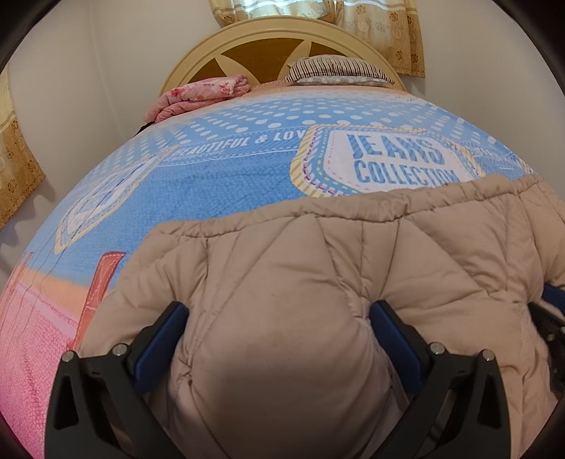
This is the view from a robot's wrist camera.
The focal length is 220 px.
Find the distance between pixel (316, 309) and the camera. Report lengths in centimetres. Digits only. 8.3
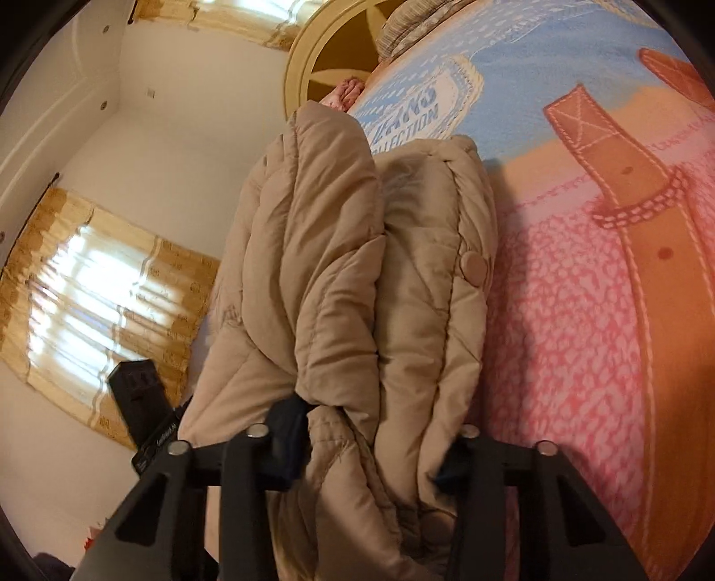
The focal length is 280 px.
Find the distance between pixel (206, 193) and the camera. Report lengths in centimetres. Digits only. 189.6
